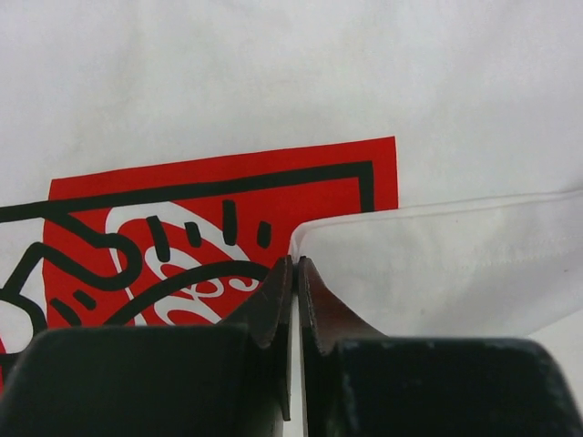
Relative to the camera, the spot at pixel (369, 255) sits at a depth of 17 centimeters.
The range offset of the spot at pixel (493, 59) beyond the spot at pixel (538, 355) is 12 centimeters.
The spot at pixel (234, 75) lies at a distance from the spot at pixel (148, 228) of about 8 centimeters.
